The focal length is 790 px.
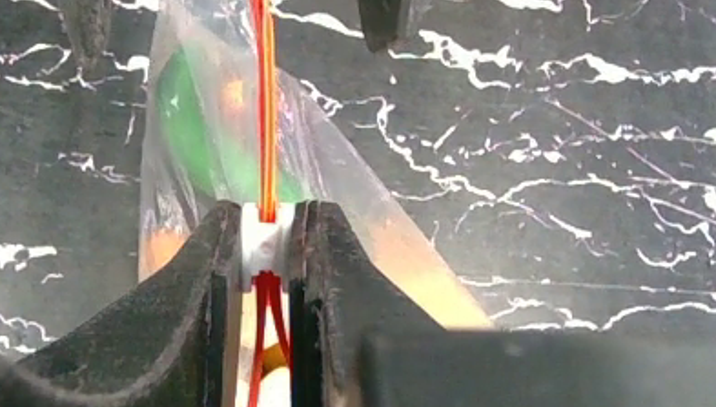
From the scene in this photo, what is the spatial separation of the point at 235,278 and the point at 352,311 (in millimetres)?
28

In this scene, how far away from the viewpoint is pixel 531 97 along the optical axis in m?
0.446

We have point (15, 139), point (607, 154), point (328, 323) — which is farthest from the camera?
point (607, 154)

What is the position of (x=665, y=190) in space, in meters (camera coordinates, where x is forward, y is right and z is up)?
(0.467, 0.177, 0.008)

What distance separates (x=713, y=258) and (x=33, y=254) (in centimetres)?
37.1

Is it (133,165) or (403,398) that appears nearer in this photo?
(403,398)

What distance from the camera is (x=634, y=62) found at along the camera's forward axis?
0.473 meters

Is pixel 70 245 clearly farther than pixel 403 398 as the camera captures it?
Yes

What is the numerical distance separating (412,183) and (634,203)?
0.136 metres

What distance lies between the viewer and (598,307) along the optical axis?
1.447ft

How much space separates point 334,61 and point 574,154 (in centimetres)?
14.7

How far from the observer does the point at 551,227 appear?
1.439ft

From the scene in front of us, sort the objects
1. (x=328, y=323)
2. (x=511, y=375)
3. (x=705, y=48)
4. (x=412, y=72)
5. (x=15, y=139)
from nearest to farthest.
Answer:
(x=511, y=375) < (x=328, y=323) < (x=15, y=139) < (x=412, y=72) < (x=705, y=48)

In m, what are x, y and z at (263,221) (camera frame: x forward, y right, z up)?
(0.136, -0.016, -0.003)

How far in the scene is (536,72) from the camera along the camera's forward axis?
1.474 feet

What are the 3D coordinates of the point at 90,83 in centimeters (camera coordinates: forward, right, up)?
(36.7, -12.8, 5.7)

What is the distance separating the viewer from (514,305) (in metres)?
0.425

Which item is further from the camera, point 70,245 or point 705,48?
point 705,48

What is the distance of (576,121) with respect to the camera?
0.454 m

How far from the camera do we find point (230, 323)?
104mm

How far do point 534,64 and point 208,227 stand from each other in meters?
0.357

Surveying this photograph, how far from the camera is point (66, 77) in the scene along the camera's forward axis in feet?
1.192

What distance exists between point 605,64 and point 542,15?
4.8 cm
